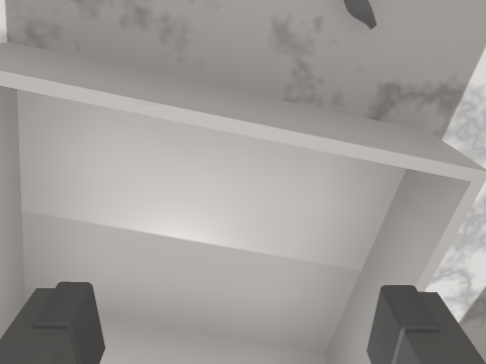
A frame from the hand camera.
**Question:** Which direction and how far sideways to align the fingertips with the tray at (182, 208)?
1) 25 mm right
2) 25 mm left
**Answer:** 2) 25 mm left

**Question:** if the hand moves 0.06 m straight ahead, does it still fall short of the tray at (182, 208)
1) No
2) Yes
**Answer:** 2) Yes

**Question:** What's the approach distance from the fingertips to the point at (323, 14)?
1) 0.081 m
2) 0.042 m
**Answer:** 1) 0.081 m

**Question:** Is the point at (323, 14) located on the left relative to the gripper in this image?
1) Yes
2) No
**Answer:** 2) No

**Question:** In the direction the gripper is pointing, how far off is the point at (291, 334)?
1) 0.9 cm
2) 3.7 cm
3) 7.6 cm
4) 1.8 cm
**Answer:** 3) 7.6 cm

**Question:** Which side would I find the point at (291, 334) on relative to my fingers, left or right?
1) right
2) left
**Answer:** 1) right

